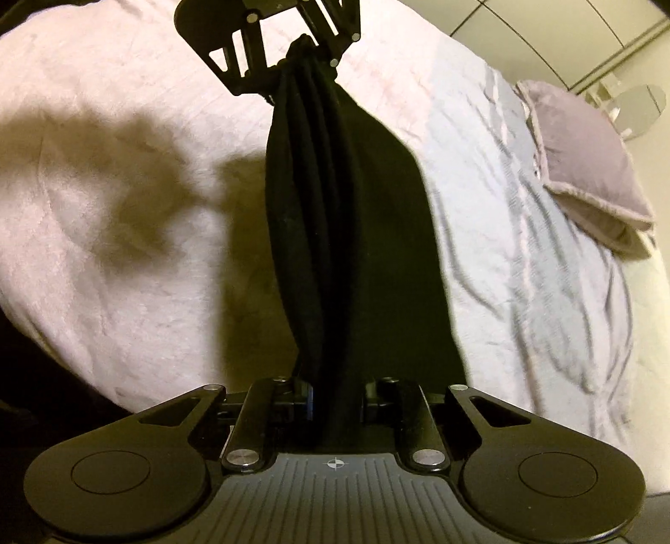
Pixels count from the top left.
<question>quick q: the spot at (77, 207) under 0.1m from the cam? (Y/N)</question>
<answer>N</answer>
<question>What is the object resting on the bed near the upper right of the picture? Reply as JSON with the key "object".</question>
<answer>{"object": "pillow"}</answer>
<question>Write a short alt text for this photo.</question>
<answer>Robot grippers working above a bed</answer>
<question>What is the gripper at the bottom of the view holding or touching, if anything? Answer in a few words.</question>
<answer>A piece of black fabric</answer>
